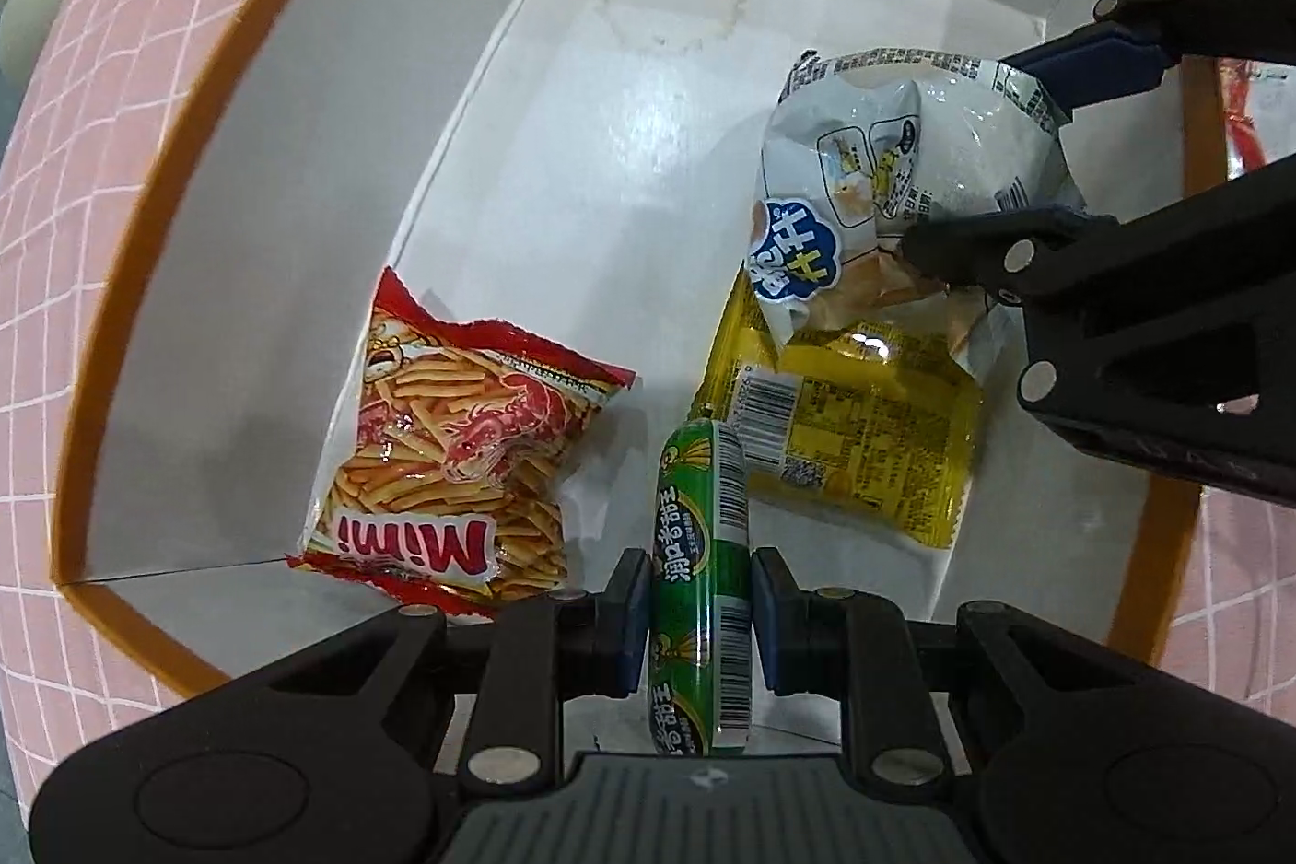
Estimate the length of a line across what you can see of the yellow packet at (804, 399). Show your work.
Physical size ≈ 8.3 cm
Endpoints: (706, 368), (972, 453)
Size in pixels = √((972 - 706)² + (453 - 368)²) = 279 px
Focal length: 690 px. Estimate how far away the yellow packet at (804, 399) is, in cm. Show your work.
Depth = focal length × physical size / size in pixels = 690 × 8.3 / 279 = 20.5 cm
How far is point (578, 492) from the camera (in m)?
0.208
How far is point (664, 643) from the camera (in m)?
0.131
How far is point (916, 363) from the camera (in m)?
0.192
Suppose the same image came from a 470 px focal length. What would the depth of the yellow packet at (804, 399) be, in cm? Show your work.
Depth = focal length × physical size / size in pixels = 470 × 8.3 / 279 = 14.0 cm
